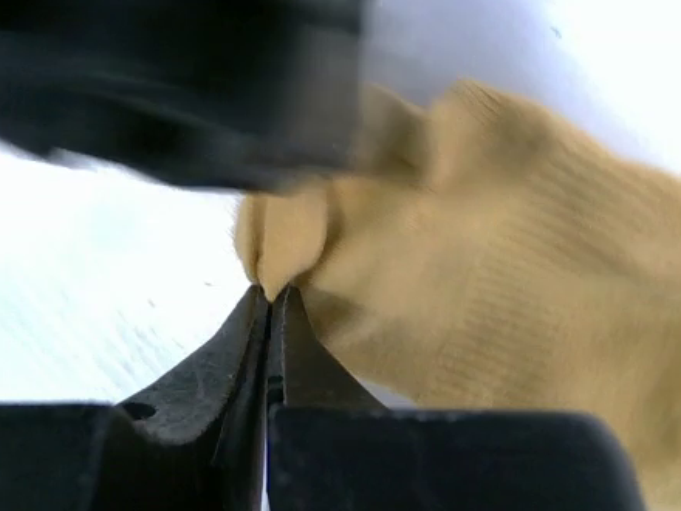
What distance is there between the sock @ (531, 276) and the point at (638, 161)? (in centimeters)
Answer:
3.7
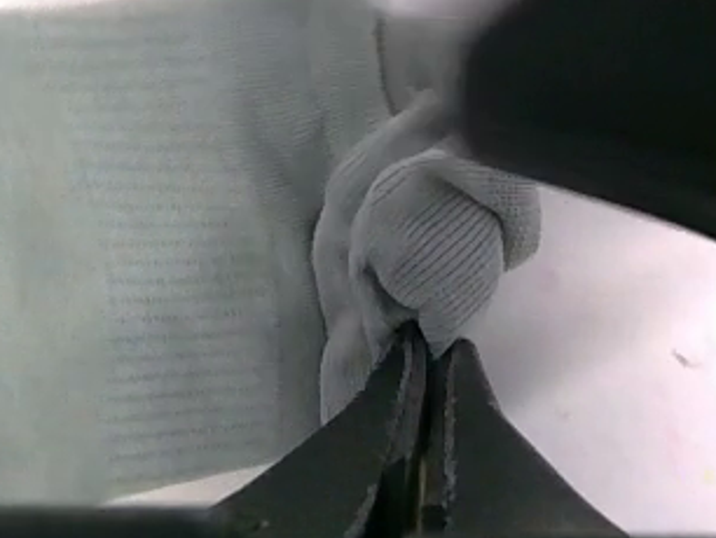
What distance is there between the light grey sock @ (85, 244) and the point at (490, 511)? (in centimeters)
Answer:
9.9
